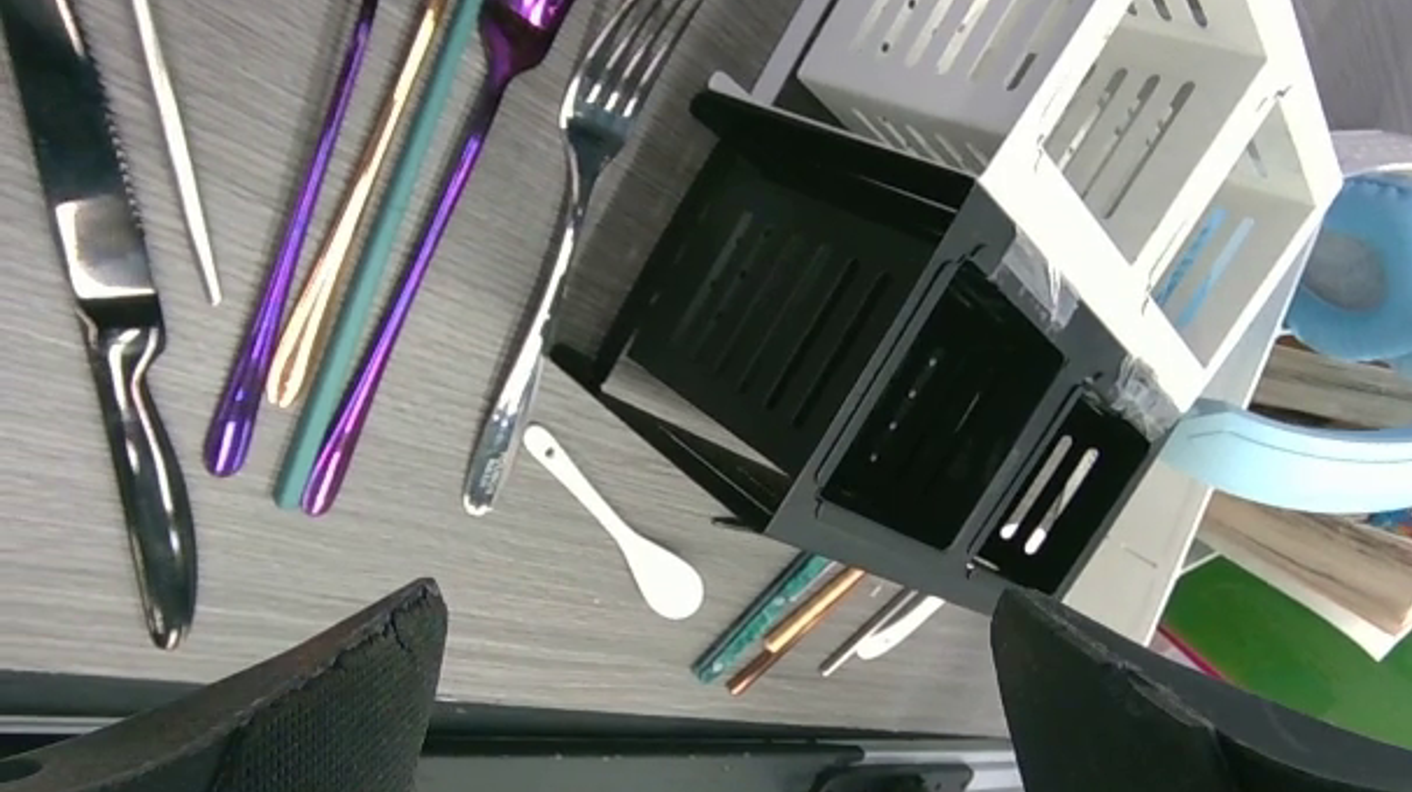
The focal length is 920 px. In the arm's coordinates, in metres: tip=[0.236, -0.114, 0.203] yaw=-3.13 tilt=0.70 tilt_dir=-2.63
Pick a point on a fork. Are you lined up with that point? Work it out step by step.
Fork: at (623, 64)
Going straight down, the gripper lands at: (365, 284)
Gap right in the image ≈ 0.094 m
Gap up in the image ≈ 0.054 m
Image right, in the arm's axes = (cos(yaw), sin(yaw)) = (cos(-3.13), sin(-3.13)) = (-1.000, -0.012)
Image up, in the arm's axes = (-sin(yaw), cos(yaw)) = (0.012, -1.000)
Move = gap right × image right + gap up × image up = 0.094 × (-1.000, -0.012) + 0.054 × (0.012, -1.000) = (-0.093, -0.055) m
Goal = tip + move = (0.236, -0.114) + (-0.093, -0.055) = (0.143, -0.169) m
Length of the move = √((-0.093)² + (-0.055)²) = 0.108 m
Lined up (within 0.02 m)? 0.108 ≥ 0.02, so no
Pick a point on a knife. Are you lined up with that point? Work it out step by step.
Knife: at (80, 168)
Going straight down, the gripper lands at: (365, 284)
Gap right in the image ≈ -0.062 m
Gap up in the image ≈ 0.043 m
Image right, in the arm's axes = (cos(yaw), sin(yaw)) = (cos(-3.13), sin(-3.13)) = (-1.000, -0.012)
Image up, in the arm's axes = (-sin(yaw), cos(yaw)) = (0.012, -1.000)
Move = gap right × image right + gap up × image up = -0.062 × (-1.000, -0.012) + 0.043 × (0.012, -1.000) = (0.063, -0.042) m
Goal = tip + move = (0.236, -0.114) + (0.063, -0.042) = (0.299, -0.156) m
Length of the move = √(0.063² + (-0.042)²) = 0.076 m
Lined up (within 0.02 m)? 0.076 ≥ 0.02, so no
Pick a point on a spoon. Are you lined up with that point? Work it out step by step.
Spoon: at (669, 583)
Going straight down, the gripper lands at: (365, 284)
Gap right in the image ≈ 0.103 m
Gap up in the image ≈ -0.163 m
Image right, in the arm's axes = (cos(yaw), sin(yaw)) = (cos(-3.13), sin(-3.13)) = (-1.000, -0.012)
Image up, in the arm's axes = (-sin(yaw), cos(yaw)) = (0.012, -1.000)
Move = gap right × image right + gap up × image up = 0.103 × (-1.000, -0.012) + (-0.163) × (0.012, -1.000) = (-0.105, 0.162) m
Goal = tip + move = (0.236, -0.114) + (-0.105, 0.162) = (0.131, 0.048) m
Length of the move = √((-0.105)² + 0.162²) = 0.193 m
Lined up (within 0.02 m)? 0.193 ≥ 0.02, so no
